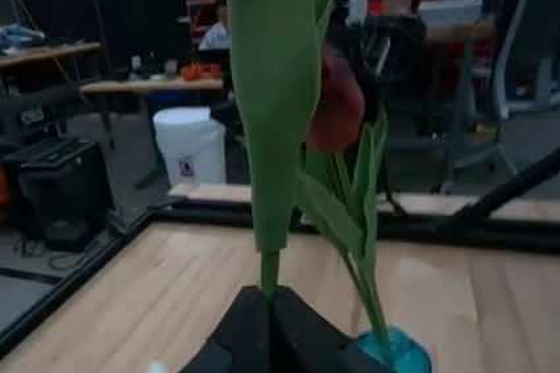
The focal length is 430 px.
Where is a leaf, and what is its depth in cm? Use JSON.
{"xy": [324, 210], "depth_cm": 23.0}
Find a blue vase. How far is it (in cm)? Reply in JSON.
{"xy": [411, 359], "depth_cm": 34.1}
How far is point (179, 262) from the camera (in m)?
0.672
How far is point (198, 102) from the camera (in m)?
2.973
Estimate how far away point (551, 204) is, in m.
0.706
